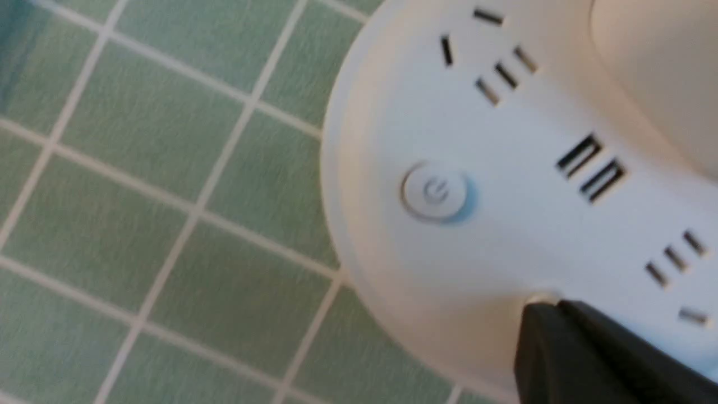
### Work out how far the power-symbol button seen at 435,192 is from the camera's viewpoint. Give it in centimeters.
Around 12.4 cm.

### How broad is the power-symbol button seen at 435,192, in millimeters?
Just about 16 mm.

